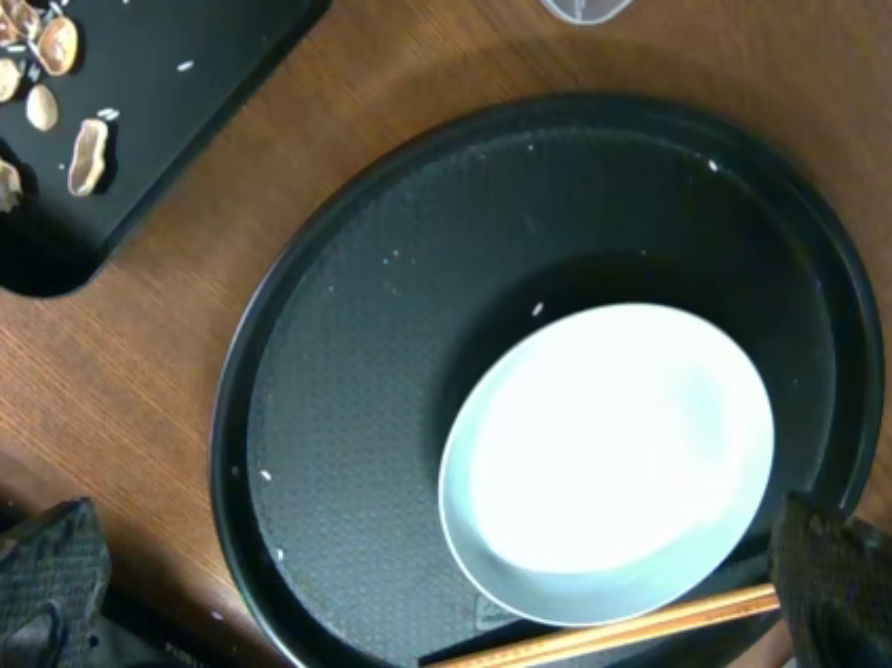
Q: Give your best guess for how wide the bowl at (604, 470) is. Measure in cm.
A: 19cm
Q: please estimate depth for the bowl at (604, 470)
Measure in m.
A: 0.38m
